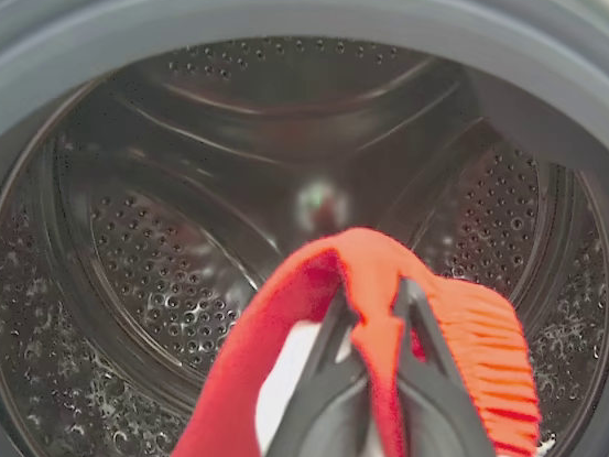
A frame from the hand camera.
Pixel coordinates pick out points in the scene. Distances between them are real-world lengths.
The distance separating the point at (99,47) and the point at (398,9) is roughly seven centimetres.
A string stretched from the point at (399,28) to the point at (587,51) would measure four centimetres.
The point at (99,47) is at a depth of thirteen centimetres.
